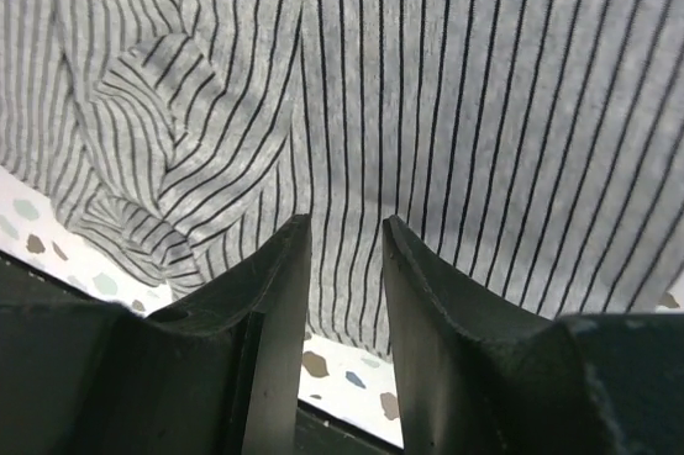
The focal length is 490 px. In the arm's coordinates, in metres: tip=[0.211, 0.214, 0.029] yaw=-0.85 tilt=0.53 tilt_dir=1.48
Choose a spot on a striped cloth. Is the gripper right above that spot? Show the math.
Striped cloth: at (480, 53)
Spot straight below the gripper: (367, 192)
Error right in the image: about 0.031 m
Error up in the image: about 0.052 m
Image right, in the arm's axes = (cos(yaw), sin(yaw)) = (cos(-0.85), sin(-0.85)) = (0.660, -0.751)
Image up, in the arm's axes = (-sin(yaw), cos(yaw)) = (0.751, 0.660)
Move = error right * image right + error up * image up = 0.031 * (0.660, -0.751) + 0.052 * (0.751, 0.660) = (0.060, 0.011) m
Target = tip + move = (0.211, 0.214) + (0.060, 0.011) = (0.271, 0.225) m
Distance to move = sqrt(0.060^2 + 0.011^2) = 0.061 m
Lined up (within 0.02 m)? 0.061 >= 0.02, so no
